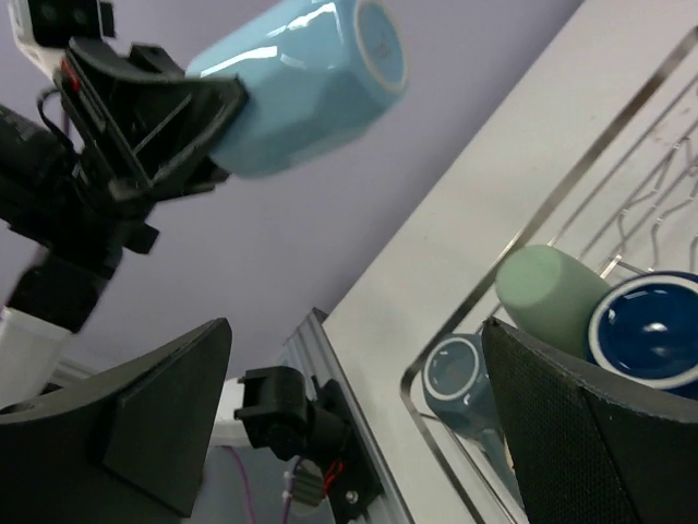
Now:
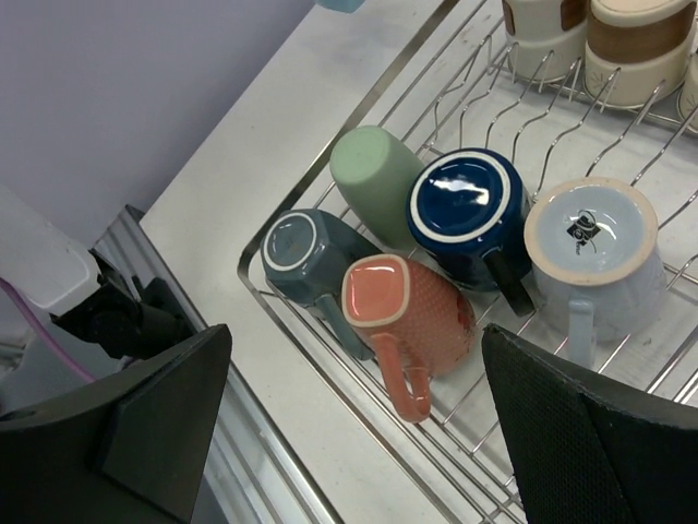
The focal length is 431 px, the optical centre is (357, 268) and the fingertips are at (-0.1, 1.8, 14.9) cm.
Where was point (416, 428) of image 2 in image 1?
out of view
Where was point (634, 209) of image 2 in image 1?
out of view
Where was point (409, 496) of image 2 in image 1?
out of view
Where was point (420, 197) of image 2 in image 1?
[601, 329]
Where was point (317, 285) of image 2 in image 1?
[479, 419]
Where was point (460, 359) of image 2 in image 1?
out of view
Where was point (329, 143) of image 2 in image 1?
[497, 261]
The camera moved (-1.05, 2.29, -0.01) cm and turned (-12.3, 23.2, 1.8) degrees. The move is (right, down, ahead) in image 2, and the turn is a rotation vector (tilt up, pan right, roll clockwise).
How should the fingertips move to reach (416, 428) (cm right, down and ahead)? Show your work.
Same point in image 1: out of view, so can't triangulate
Depth by eye ≈ 36.1 cm
Right of the camera = (x - centre x) * depth / focal length = (416 - 357) * 36.1 / 431 = 4.9 cm
Down from the camera = (y - centre y) * depth / focal length = (428 - 268) * 36.1 / 431 = 13.4 cm
Offset = (right, down, depth) - fingertips = (4.9, 13.4, 36.1) - (-0.1, 1.8, 14.9) = (5.0, 11.6, 21.2) cm
Is that point where the fingertips would close? no
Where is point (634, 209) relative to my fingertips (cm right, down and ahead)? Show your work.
Same point in image 1: out of view, so can't triangulate
Depth by eye ≈ 22.7 cm
Right of the camera ≈ 14.8 cm
Down from the camera ≈ -3.2 cm
Offset = (right, down, depth) - fingertips = (14.8, -3.2, 22.7) - (-0.1, 1.8, 14.9) = (14.9, -5.0, 7.8) cm
Is that point where the fingertips would close? no
